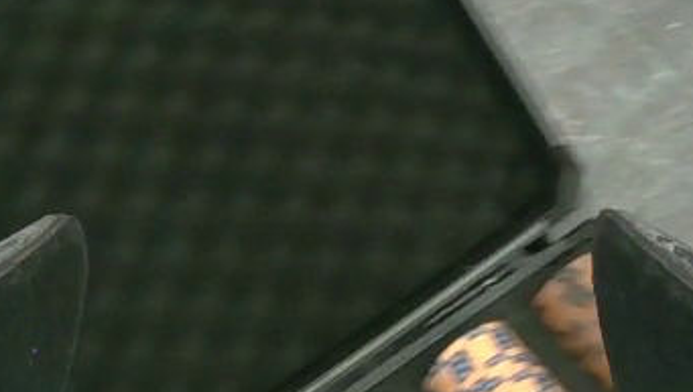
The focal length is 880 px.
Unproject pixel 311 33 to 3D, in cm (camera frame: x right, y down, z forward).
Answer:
(-1.5, -6.9, 36.7)

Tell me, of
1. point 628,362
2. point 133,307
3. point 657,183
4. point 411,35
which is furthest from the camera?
point 657,183

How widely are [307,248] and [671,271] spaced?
0.256 meters

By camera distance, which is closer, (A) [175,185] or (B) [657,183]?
(A) [175,185]

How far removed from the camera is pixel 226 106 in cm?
36.1

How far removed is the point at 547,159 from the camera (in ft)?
1.220

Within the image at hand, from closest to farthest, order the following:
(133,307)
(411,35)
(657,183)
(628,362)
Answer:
1. (628,362)
2. (133,307)
3. (411,35)
4. (657,183)

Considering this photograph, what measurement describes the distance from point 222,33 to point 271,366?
13.7 cm

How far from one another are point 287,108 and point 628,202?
0.176 metres

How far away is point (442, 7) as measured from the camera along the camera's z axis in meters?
0.373

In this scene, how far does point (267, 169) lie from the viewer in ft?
1.194

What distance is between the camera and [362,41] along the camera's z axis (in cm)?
37.1

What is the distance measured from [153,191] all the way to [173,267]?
3.1 cm

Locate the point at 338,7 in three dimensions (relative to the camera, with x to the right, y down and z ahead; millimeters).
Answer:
(-4, -81, 369)

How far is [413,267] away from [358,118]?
0.066 metres

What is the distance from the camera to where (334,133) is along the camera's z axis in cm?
36.9

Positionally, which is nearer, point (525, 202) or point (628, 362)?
point (628, 362)

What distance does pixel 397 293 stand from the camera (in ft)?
1.203

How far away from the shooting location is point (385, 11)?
1.224 feet

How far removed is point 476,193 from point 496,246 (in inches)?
1.00

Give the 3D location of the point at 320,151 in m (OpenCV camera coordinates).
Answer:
(-0.011, -0.019, 0.368)

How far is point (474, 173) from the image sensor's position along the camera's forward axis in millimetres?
378

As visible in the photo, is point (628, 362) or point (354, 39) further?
point (354, 39)
